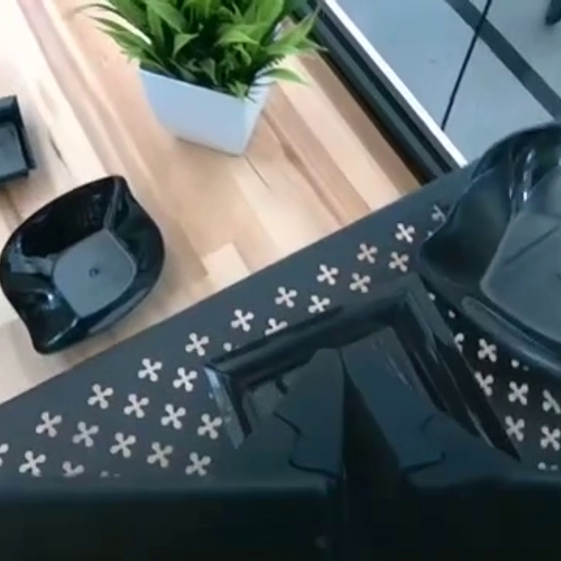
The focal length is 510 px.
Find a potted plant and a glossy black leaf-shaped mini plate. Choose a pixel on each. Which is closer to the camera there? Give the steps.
Potted plant: at (209, 47), depth ~ 25.0 cm
Glossy black leaf-shaped mini plate: at (84, 251), depth ~ 28.7 cm
Comparison: 25.0 < 28.7
Closer to the camera: potted plant
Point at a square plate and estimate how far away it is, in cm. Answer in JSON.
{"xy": [393, 321], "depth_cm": 16.5}
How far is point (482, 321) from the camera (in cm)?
15.5
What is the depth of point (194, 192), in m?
0.332
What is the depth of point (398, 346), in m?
0.162
